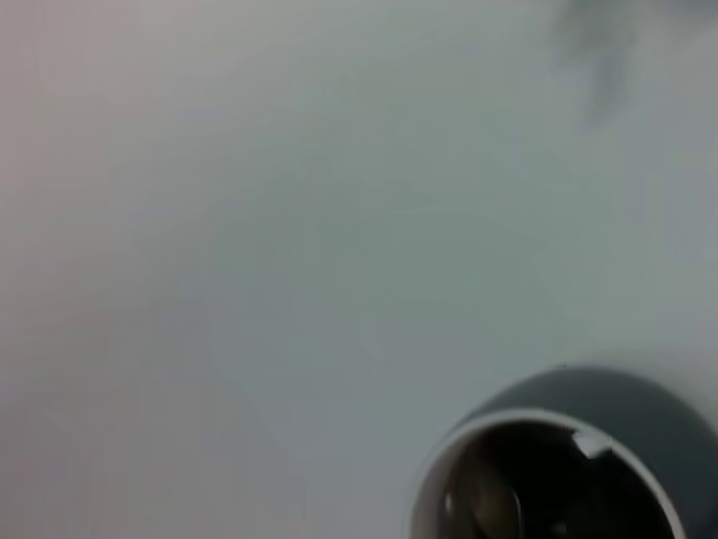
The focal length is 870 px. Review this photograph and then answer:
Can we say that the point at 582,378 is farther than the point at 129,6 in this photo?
No

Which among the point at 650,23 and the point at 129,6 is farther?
the point at 129,6

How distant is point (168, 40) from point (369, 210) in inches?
5.39

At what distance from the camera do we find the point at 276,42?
14.52 inches

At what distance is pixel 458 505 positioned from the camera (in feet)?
0.919

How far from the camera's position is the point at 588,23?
0.991 ft

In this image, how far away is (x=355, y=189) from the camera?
343 millimetres

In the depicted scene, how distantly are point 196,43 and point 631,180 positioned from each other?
0.669 ft

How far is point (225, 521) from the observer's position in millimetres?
391

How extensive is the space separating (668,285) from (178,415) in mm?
228

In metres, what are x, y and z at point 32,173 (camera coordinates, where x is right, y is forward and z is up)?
(-0.166, 0.449, 0.049)

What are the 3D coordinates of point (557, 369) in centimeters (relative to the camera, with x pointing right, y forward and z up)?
(6.8, 29.9, -3.4)

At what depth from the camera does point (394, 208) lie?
332 millimetres

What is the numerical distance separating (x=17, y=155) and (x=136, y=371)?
0.440 feet

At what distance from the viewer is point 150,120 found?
1.315 ft

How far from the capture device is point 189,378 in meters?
0.401

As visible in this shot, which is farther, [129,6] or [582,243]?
[129,6]

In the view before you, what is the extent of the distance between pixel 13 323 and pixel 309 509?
0.192 m

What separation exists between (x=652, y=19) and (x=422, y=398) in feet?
0.520

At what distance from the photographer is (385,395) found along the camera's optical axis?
0.345 meters

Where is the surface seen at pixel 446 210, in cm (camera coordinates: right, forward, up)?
(3.2, 32.0, 2.2)
